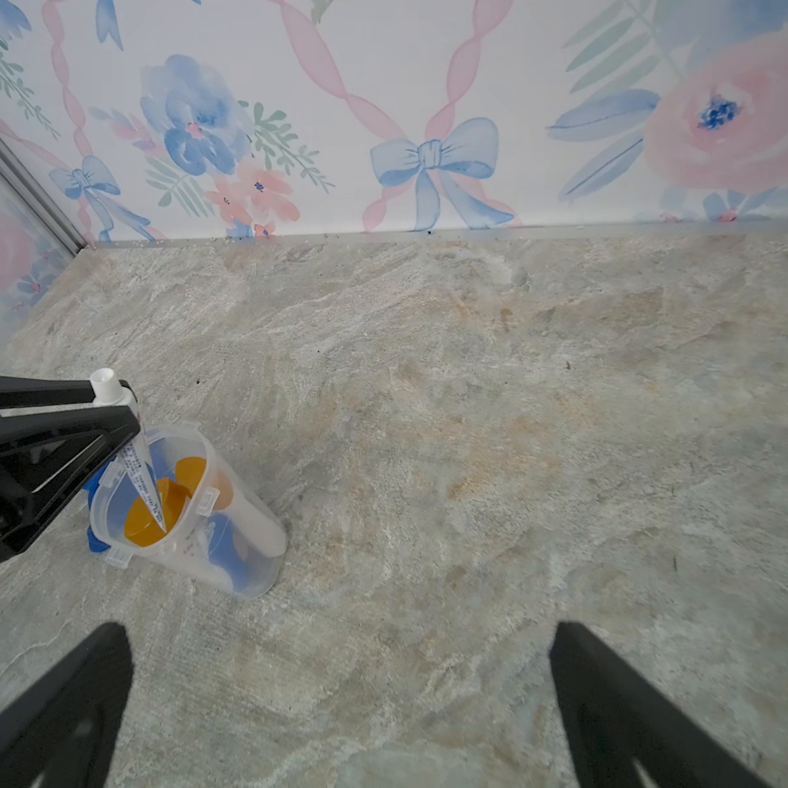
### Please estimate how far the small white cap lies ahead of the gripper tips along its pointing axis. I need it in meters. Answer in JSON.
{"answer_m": 0.138}

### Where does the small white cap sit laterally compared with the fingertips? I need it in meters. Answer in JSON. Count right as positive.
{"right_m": -0.123}

